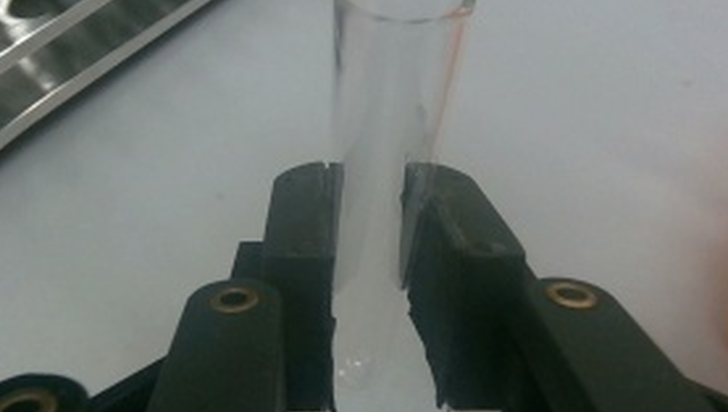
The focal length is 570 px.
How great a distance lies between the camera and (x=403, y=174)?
8.0 centimetres

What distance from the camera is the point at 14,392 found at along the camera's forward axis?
0.194ft

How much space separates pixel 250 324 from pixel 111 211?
0.16m

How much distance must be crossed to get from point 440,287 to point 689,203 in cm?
16.3

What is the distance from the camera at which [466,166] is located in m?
0.22

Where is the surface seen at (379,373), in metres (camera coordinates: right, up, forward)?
(0.005, -0.051, 0.172)

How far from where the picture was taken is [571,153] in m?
0.22

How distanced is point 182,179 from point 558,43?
0.564 feet

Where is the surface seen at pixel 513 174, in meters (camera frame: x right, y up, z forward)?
(0.055, 0.012, 0.216)

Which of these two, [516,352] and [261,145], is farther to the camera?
[261,145]

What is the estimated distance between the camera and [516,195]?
0.692 feet

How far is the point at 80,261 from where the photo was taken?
0.630ft

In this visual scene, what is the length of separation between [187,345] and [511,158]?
0.18 m

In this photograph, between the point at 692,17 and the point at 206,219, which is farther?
the point at 692,17

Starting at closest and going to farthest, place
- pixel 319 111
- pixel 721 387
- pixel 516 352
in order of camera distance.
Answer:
pixel 516 352, pixel 721 387, pixel 319 111

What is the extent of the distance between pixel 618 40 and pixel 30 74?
0.807ft

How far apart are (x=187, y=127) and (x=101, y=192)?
43mm

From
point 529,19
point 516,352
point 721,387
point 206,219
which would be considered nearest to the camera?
point 516,352

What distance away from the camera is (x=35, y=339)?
0.575ft

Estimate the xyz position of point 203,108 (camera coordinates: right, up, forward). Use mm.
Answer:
(-67, 40, 234)

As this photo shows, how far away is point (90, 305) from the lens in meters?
0.18

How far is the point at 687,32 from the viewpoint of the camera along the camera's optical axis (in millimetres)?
263

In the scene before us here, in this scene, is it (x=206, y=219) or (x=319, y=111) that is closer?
(x=206, y=219)
